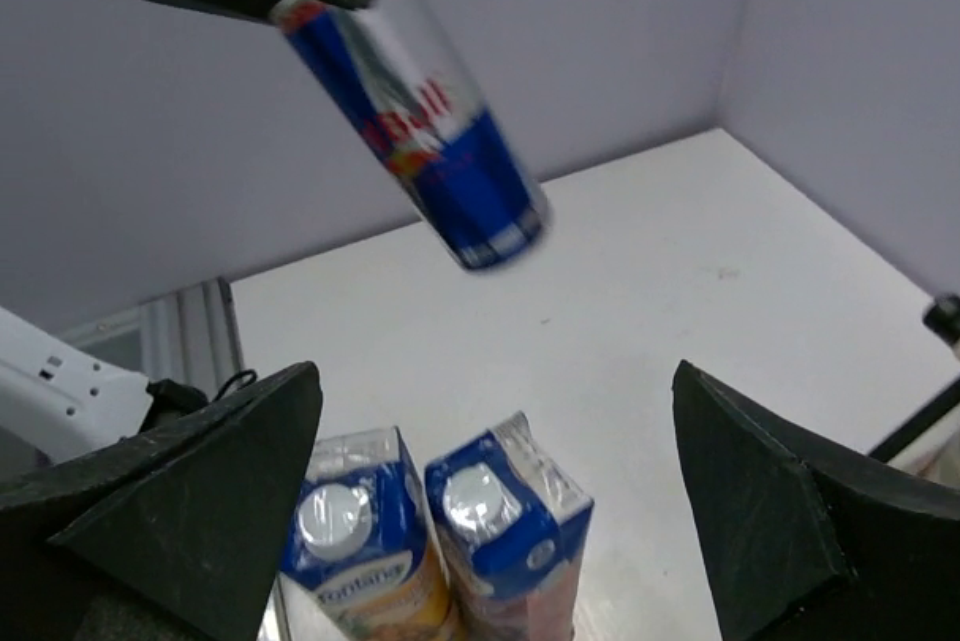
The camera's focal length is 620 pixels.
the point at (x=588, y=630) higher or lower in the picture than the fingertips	lower
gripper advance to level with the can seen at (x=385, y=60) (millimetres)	128
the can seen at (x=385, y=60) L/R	left
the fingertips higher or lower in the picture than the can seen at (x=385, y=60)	lower
